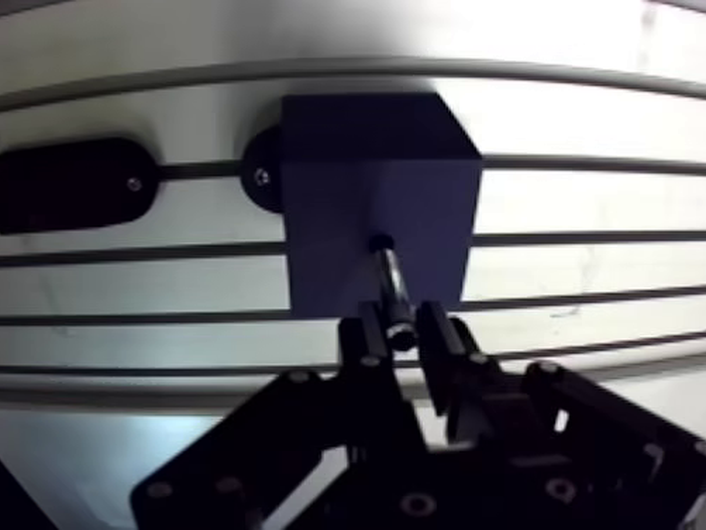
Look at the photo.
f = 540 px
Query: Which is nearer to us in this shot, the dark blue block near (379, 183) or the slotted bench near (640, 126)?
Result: dark blue block
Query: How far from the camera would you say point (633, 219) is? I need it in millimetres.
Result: 303
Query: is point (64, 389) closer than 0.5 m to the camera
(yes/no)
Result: yes
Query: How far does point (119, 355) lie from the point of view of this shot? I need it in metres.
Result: 0.336
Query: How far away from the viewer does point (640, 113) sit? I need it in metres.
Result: 0.259
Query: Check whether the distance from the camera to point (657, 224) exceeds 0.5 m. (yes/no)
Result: no
